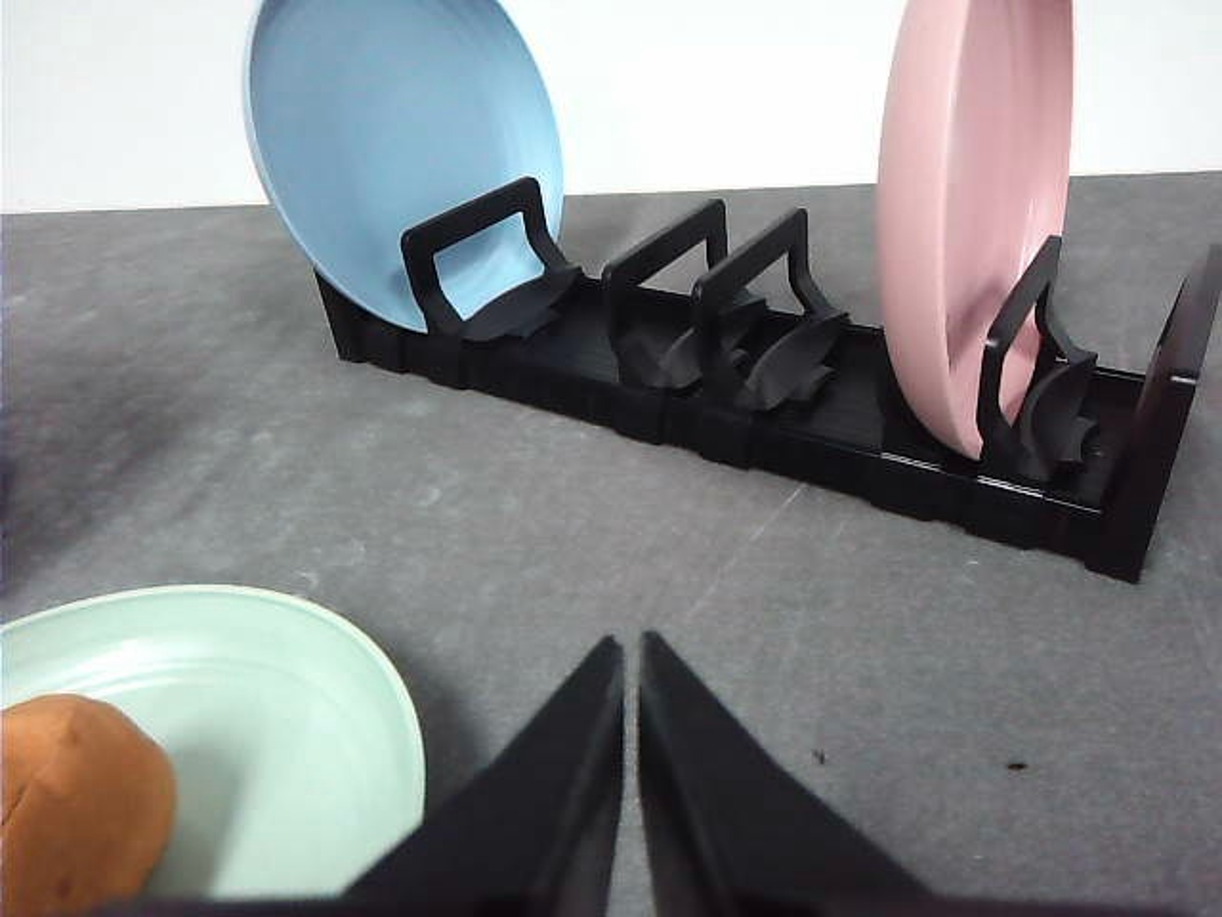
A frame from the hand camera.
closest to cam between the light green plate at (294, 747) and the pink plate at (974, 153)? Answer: The light green plate.
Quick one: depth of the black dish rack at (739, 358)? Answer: 426 mm.
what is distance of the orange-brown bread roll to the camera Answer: 199 mm.
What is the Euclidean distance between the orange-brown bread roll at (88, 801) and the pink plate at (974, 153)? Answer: 369 mm.
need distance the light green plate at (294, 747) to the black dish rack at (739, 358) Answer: 265 mm.
